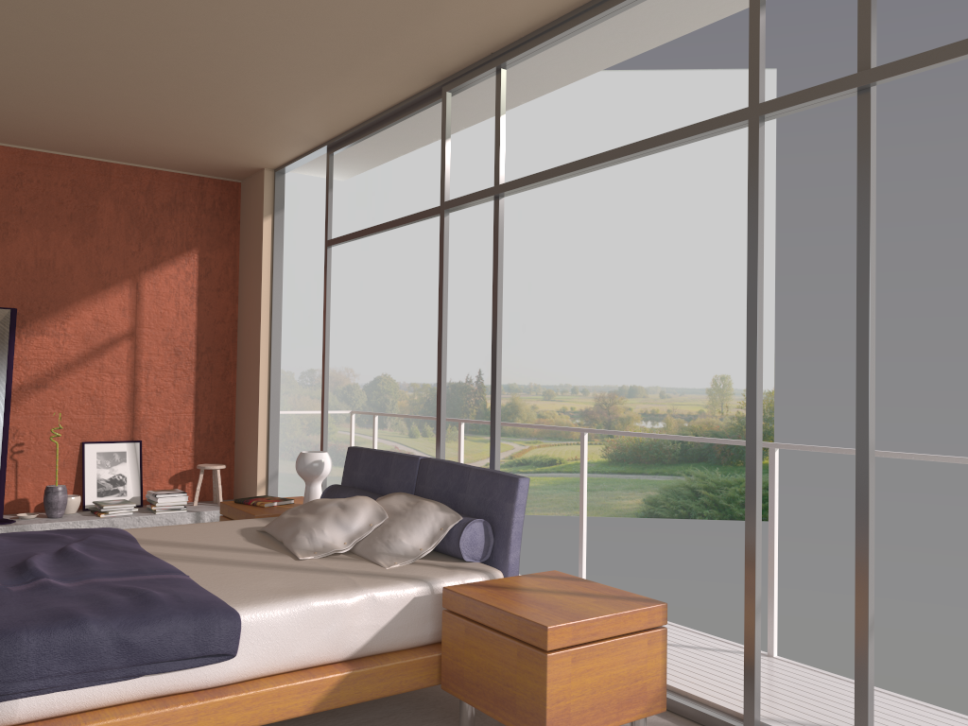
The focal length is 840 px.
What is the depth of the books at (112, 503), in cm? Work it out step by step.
Endpoints: (93, 504), (134, 503)
True size ≈ 32.5 cm
Apparent size = sqrt((134 - 93)^2 + (504 - 503)^2) = 41 px
Distance = focal length * true size / apparent size = 840 * 32.5 / 41 = 665.9 cm
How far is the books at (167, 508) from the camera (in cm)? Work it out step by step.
Endpoints: (149, 509), (186, 509)
True size ≈ 30.4 cm
Apparent size = 186 - 149 = 37 px
Distance = focal length * true size / apparent size = 840 * 30.4 / 37 = 690.2 cm
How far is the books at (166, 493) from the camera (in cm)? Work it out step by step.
Endpoints: (146, 492), (187, 495)
True size ≈ 33.4 cm
Apparent size = sqrt((187 - 146)^2 + (495 - 492)^2) = 41 px
Distance = focal length * true size / apparent size = 840 * 33.4 / 41 = 684.3 cm
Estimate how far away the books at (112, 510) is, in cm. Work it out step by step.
Endpoints: (92, 513), (138, 508)
True size ≈ 36.4 cm
Apparent size = sqrt((138 - 92)^2 + (513 - 508)^2) = 46 px
Distance = focal length * true size / apparent size = 840 * 36.4 / 46 = 664.7 cm
